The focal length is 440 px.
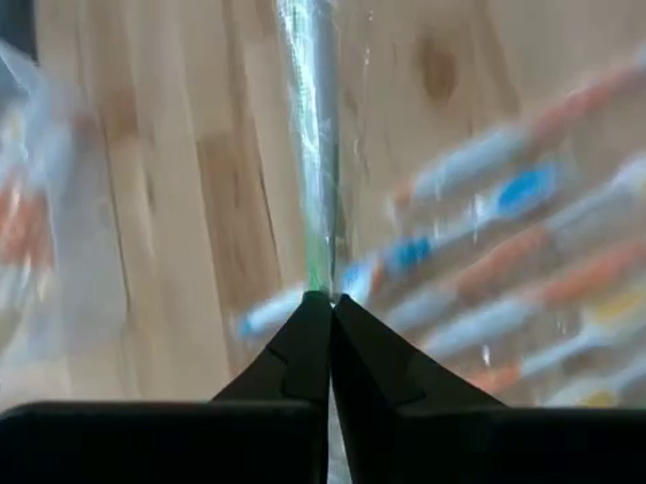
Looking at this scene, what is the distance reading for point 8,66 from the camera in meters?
0.247

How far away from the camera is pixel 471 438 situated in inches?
1.62

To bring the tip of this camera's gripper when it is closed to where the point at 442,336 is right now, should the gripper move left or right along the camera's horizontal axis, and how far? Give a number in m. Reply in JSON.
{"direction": "right", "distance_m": 0.057}

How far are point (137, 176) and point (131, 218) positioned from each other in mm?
29

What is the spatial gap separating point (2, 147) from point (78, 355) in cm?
15.5

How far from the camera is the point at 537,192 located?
0.213m

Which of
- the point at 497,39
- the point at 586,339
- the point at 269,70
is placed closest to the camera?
the point at 586,339

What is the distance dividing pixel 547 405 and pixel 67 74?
38.3 cm

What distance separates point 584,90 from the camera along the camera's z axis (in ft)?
0.700

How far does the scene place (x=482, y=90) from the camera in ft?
0.750

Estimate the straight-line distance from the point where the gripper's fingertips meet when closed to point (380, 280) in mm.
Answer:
128

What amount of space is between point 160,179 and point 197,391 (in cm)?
14.1

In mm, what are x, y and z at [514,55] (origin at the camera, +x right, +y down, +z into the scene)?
(95, -93, 225)

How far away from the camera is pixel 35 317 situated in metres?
0.313

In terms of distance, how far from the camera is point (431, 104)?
0.236 m

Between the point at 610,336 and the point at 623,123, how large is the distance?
0.319 feet

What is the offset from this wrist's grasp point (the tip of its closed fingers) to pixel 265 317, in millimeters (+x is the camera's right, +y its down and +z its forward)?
(-35, 24, 140)

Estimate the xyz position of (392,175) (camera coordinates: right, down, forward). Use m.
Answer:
(0.037, -0.036, 0.239)

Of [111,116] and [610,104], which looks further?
[111,116]

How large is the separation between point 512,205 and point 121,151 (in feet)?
0.826

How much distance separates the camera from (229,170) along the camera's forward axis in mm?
270

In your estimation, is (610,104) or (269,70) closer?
(610,104)

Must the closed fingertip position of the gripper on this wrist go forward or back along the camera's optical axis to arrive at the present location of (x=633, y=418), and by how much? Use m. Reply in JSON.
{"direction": "back", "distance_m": 0.073}

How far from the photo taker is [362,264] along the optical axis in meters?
0.238

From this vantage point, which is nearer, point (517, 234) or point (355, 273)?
point (517, 234)

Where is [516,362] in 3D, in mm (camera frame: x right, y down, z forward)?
(91, 57, 212)

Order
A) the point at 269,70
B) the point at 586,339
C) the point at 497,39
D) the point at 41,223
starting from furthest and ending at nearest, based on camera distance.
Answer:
the point at 41,223 → the point at 269,70 → the point at 497,39 → the point at 586,339
